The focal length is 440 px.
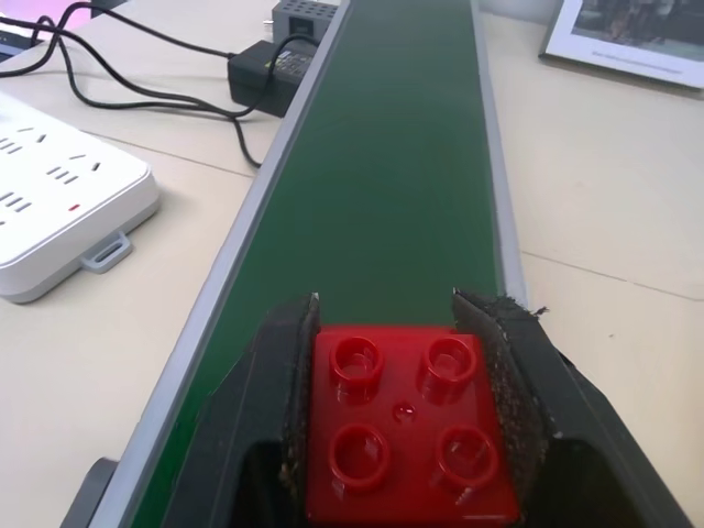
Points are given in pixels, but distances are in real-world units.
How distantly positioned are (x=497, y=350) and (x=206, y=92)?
14.17 inches

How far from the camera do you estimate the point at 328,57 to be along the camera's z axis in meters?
0.26

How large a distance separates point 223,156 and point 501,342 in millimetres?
273

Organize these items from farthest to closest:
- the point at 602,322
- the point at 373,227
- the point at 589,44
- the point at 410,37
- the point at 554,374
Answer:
the point at 589,44, the point at 410,37, the point at 602,322, the point at 373,227, the point at 554,374

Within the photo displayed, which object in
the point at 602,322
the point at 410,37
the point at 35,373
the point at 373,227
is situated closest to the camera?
the point at 373,227

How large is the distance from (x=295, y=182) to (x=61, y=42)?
0.35m

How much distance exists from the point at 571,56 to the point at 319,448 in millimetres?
504

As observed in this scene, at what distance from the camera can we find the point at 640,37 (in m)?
0.42

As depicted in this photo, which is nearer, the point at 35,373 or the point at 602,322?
the point at 35,373

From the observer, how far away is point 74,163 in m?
0.24

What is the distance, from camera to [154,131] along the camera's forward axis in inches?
12.53

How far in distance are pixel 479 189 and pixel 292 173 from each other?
7.7 centimetres

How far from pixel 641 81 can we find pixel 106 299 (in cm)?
53.1

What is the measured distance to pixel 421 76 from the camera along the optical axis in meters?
0.25

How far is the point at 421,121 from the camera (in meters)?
0.21

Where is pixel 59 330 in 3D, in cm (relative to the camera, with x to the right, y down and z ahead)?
(-13.7, 3.0, 20.2)

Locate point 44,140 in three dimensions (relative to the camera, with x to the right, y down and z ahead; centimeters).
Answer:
(-17.9, -7.3, 24.9)

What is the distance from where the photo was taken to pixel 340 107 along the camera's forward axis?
0.22 meters

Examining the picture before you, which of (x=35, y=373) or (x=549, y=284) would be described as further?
(x=549, y=284)

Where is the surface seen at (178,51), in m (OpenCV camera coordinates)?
(-0.163, -0.203, 0.404)

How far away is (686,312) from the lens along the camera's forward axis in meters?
0.24

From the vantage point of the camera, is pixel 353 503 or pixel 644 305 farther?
pixel 644 305

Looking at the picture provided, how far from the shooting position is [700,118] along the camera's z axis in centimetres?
40.2
